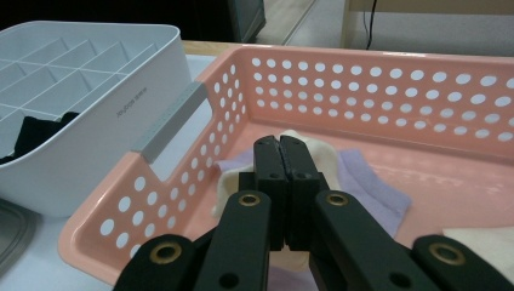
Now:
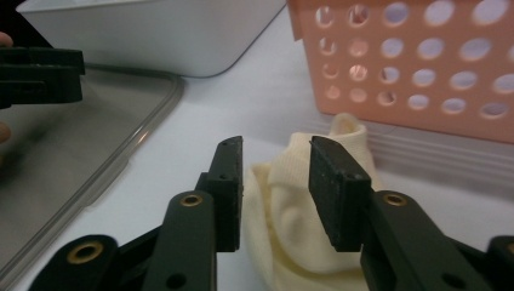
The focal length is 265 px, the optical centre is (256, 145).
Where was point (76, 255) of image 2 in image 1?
on the gripper
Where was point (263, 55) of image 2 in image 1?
hidden
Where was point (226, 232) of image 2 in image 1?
on the gripper
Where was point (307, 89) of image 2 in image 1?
hidden
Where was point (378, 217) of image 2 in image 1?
on the gripper
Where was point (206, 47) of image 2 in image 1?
[54, 200]
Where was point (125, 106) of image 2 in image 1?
out of view
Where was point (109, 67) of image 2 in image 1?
out of view
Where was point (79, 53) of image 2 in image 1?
out of view
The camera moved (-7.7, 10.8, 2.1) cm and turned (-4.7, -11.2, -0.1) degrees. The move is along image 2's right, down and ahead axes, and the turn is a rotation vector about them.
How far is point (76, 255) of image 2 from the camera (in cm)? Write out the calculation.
Match in image 1: it moves with the camera, so can't triangulate
Depth ~ 5.4 cm
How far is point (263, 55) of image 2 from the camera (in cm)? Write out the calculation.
Match in image 1: hidden, so can't triangulate
Depth ~ 24.8 cm
